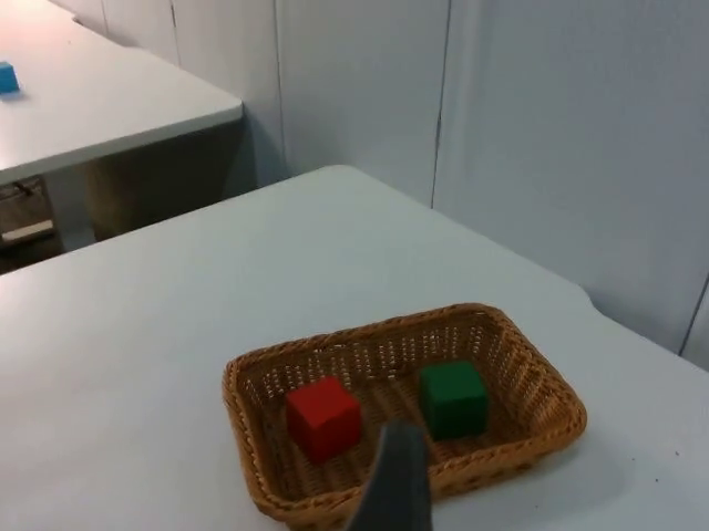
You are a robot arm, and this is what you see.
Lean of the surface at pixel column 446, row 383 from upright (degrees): 89°
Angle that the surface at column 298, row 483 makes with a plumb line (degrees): 89°
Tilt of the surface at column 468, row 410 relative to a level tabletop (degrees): 89°
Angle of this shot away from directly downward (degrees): 56°
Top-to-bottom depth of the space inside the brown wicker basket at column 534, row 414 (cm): 5.6 cm
